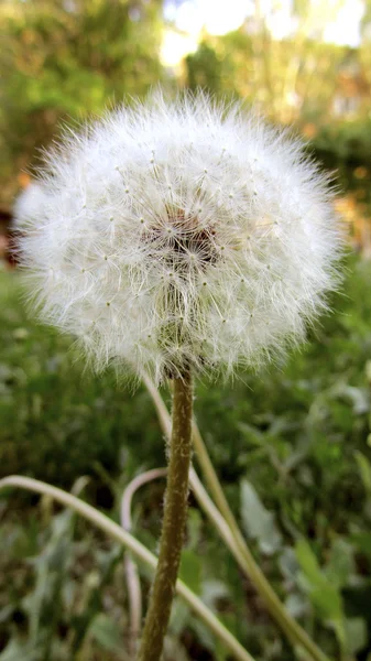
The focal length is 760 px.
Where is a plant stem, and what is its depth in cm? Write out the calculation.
Position in the image: (131, 563)
Edges: (131, 658), (140, 475)
Span in pixels = √((140 - 131)² + (658 - 475)²) = 183 px
Actual span ≈ 5.0 cm
Distance from the camera = focal length · actual span / span in pixels = 760 · 5.0 / 183 = 20.8 cm
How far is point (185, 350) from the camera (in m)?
0.131
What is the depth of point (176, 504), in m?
0.133
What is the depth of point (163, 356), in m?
0.132
